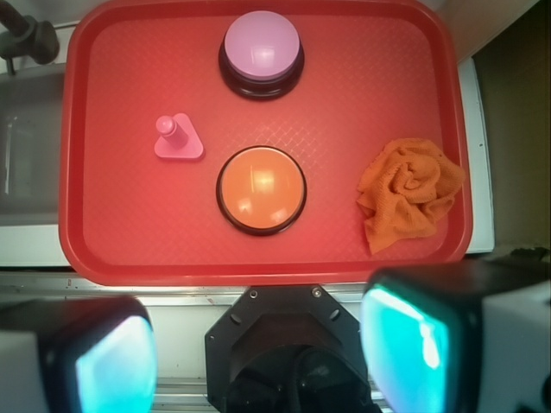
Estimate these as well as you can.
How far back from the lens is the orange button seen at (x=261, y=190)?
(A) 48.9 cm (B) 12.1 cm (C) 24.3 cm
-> (C)
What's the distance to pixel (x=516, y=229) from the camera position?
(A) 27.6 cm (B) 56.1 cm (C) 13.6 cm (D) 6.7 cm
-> (A)
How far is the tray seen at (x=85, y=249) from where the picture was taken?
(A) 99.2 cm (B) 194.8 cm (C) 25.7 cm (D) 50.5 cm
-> (C)
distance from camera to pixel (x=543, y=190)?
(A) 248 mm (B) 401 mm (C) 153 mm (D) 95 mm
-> (A)
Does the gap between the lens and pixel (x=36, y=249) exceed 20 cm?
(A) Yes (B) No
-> (A)
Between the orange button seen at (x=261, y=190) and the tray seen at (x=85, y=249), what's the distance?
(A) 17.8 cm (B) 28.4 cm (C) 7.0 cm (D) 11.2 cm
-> (A)
